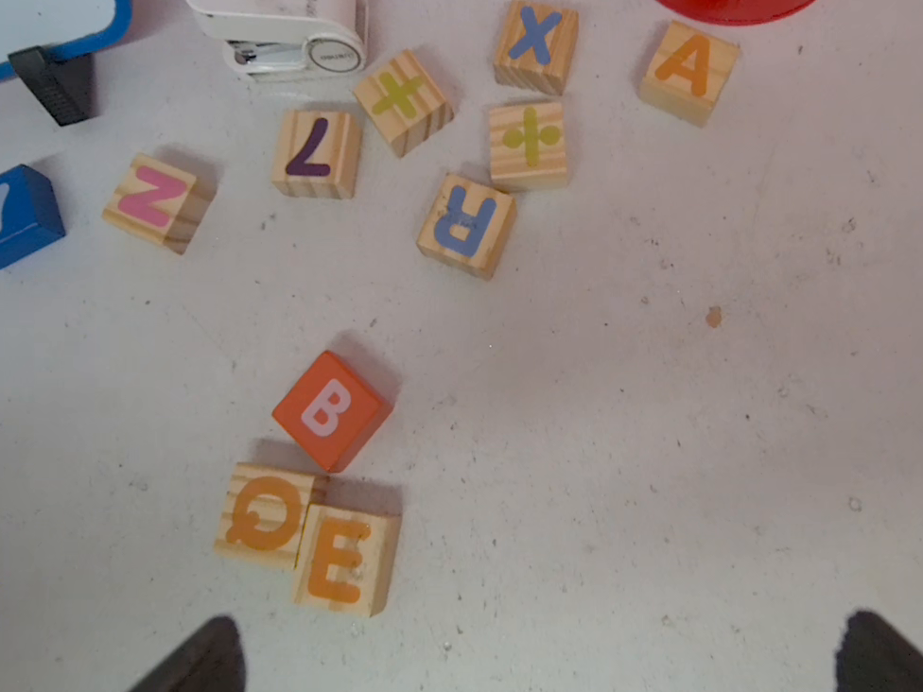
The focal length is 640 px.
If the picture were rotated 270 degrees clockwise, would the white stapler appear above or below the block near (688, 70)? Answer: Below
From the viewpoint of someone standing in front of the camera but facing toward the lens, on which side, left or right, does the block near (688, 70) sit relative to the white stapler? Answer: Left
